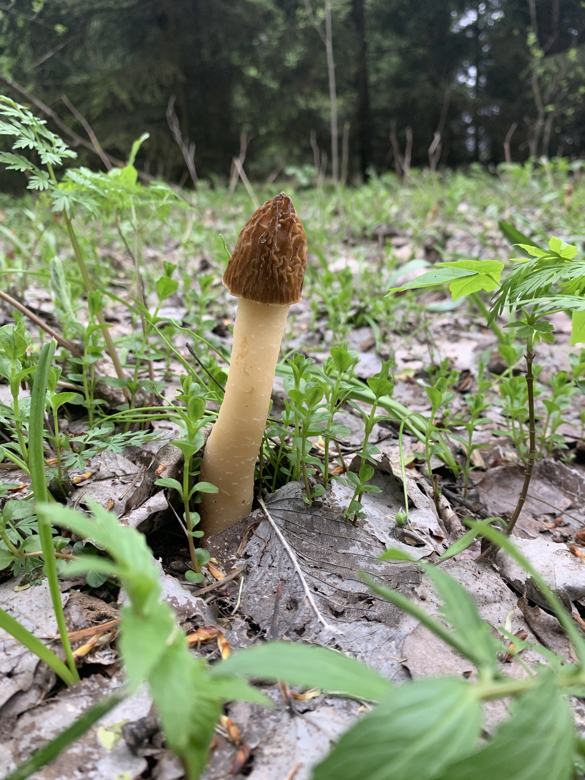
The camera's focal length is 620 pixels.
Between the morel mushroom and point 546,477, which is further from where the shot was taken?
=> point 546,477
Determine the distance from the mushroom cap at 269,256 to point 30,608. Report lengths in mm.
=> 139mm
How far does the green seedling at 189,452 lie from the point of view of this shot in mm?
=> 194mm
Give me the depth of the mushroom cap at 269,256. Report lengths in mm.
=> 220mm
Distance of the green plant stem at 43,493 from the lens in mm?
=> 174mm
